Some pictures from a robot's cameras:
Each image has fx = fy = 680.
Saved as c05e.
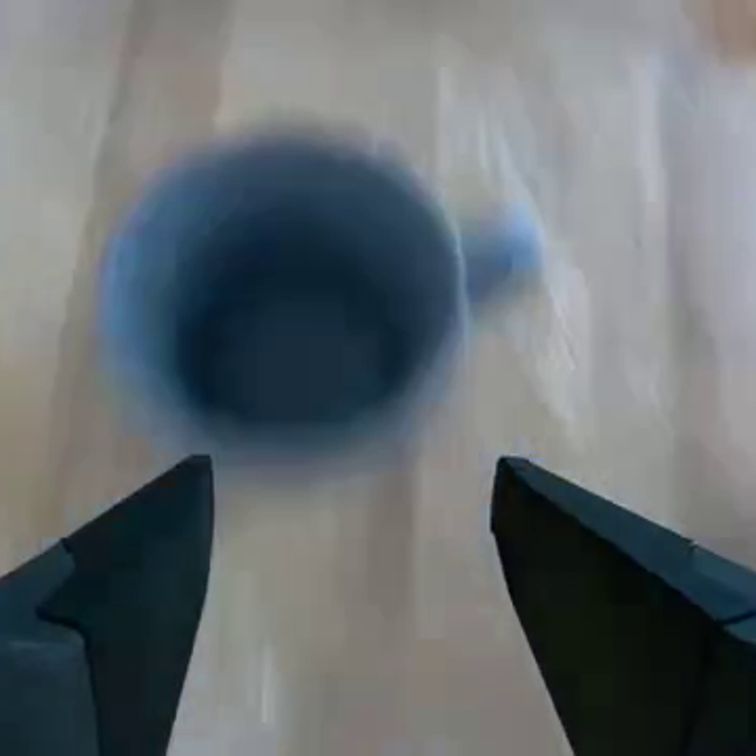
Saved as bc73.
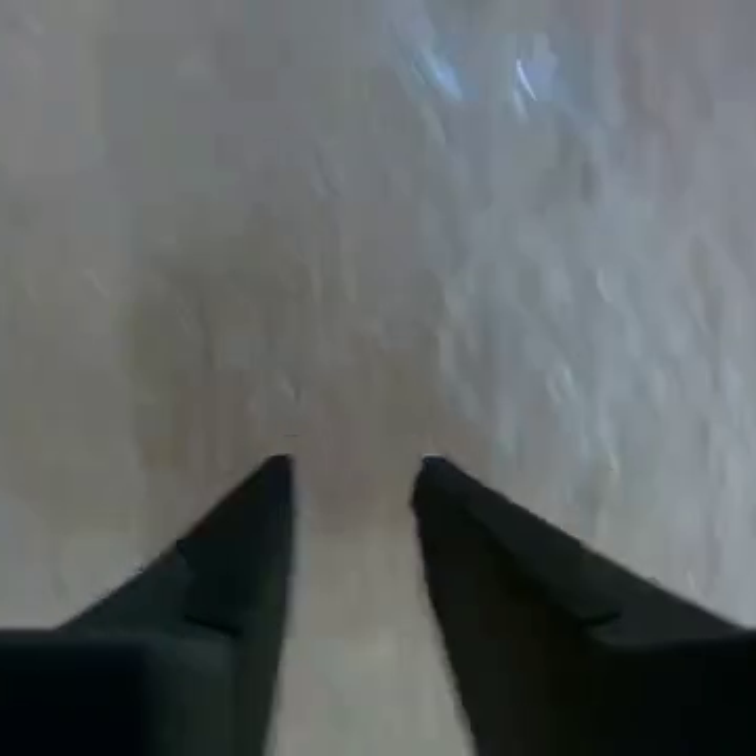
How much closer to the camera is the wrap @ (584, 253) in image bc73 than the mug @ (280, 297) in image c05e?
13.7 centimetres
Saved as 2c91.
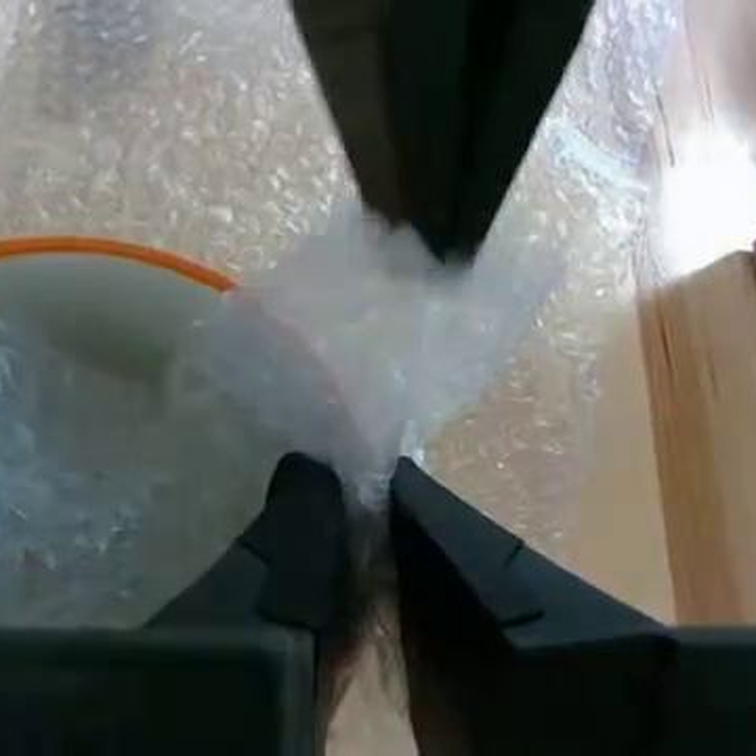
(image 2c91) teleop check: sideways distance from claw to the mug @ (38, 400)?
7.1 centimetres left
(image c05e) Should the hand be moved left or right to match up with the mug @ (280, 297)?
left
